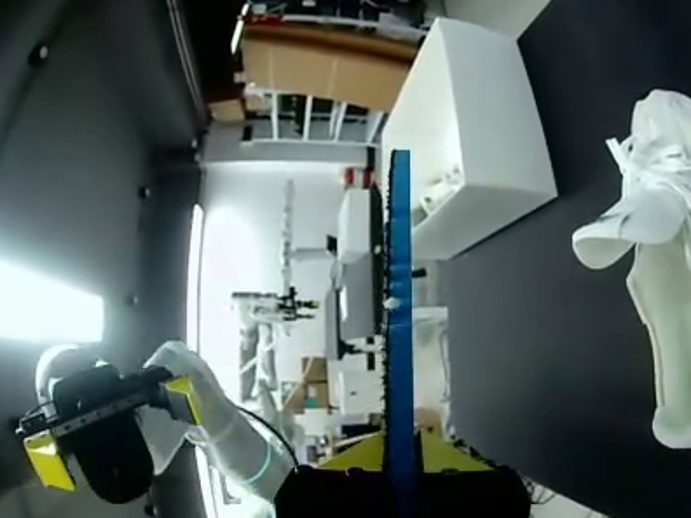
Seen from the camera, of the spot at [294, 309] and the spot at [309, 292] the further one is the spot at [309, 292].
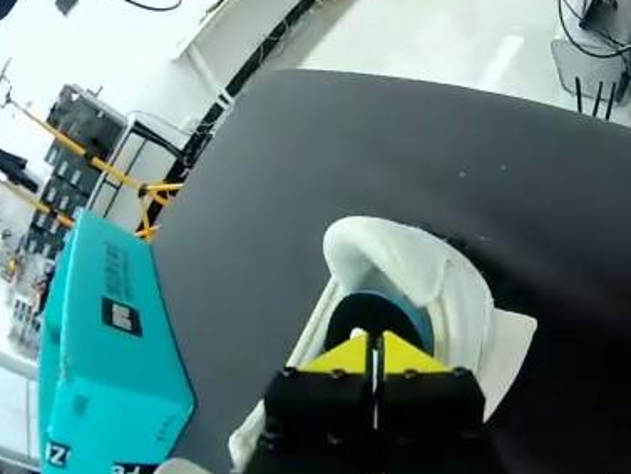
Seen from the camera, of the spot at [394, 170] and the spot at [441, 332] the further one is the spot at [394, 170].
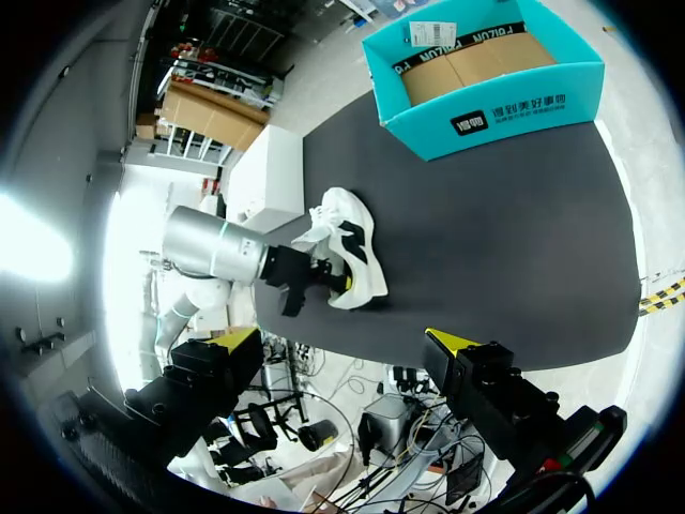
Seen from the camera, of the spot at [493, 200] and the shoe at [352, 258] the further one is the shoe at [352, 258].
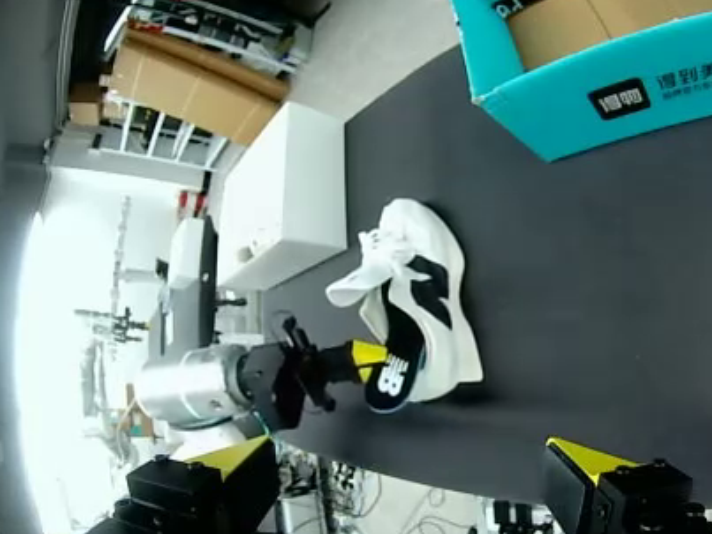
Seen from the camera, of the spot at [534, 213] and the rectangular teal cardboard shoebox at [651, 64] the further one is the spot at [534, 213].
